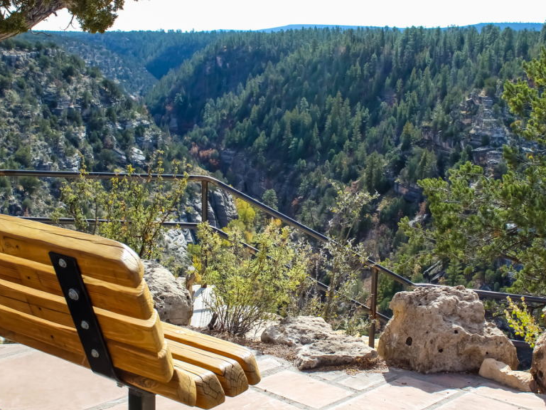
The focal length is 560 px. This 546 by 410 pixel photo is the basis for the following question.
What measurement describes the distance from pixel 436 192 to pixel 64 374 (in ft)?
28.6

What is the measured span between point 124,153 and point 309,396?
162ft

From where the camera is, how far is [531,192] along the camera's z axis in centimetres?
949

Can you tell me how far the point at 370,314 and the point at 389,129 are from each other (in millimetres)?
76549

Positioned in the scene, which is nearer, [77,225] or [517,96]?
[77,225]

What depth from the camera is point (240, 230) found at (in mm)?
3621

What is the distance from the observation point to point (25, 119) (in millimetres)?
39871

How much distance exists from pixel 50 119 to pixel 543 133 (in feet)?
132

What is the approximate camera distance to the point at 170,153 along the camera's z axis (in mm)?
63175

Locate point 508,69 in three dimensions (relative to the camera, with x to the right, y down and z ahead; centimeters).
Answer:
(2753, -1582, 6472)

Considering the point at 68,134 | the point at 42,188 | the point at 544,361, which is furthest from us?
the point at 68,134

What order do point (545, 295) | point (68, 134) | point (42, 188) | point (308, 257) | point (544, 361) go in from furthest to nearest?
1. point (68, 134)
2. point (42, 188)
3. point (545, 295)
4. point (308, 257)
5. point (544, 361)

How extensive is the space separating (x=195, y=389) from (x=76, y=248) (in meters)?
0.47

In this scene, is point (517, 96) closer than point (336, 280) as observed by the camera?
No

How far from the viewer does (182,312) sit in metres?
3.47

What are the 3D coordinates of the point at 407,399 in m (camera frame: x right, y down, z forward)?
(0.60, 0.86, 2.46)

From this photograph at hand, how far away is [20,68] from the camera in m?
45.1

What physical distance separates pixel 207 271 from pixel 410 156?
6866cm

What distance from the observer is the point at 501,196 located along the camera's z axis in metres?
9.54

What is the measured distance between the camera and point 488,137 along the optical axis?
56103 millimetres

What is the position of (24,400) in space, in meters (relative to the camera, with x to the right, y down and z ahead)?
(-0.95, 0.75, 2.18)

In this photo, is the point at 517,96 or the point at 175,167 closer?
the point at 175,167

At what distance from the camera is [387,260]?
15.4 feet
